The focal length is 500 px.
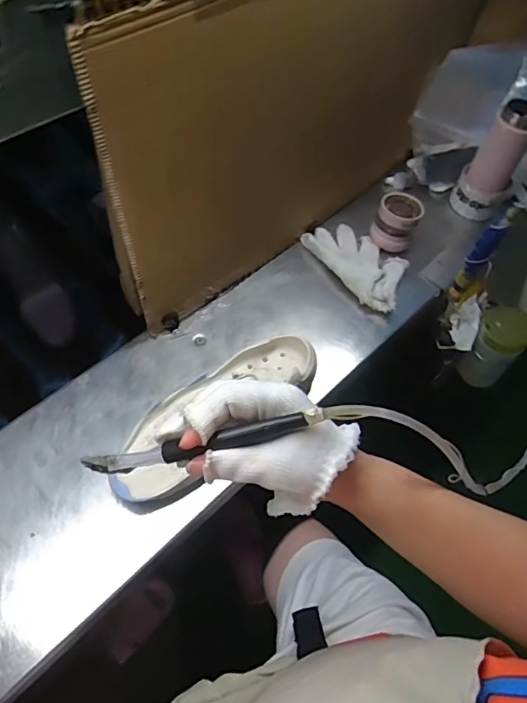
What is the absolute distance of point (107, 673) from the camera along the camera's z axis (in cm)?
83.7

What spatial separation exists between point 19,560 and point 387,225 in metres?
0.666

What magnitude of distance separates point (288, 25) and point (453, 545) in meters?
0.644

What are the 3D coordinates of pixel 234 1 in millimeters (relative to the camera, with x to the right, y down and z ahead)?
(-25, -303, 432)

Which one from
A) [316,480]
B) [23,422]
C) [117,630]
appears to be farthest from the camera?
[117,630]

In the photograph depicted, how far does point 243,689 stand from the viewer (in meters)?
0.445

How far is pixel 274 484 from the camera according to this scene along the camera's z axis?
32.8 cm

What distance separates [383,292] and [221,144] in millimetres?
330

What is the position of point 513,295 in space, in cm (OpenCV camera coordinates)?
(60.1, -13.5, 120.6)

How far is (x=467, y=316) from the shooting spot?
820mm

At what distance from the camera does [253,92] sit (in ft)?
2.333

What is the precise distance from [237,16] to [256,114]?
12.3 centimetres

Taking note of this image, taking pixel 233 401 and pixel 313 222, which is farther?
pixel 313 222

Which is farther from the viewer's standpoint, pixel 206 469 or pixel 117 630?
pixel 117 630

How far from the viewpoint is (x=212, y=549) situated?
1.220 meters

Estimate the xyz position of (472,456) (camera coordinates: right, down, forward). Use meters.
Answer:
(0.414, 0.208, 1.000)

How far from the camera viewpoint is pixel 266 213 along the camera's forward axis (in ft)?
2.618

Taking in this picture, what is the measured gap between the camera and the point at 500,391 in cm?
89.0

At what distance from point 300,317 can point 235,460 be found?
1.438 ft

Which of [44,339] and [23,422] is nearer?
[23,422]

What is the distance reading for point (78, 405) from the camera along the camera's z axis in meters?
0.622

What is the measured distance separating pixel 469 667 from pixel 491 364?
659 millimetres

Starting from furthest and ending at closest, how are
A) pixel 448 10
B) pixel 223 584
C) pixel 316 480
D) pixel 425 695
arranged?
pixel 223 584, pixel 448 10, pixel 316 480, pixel 425 695
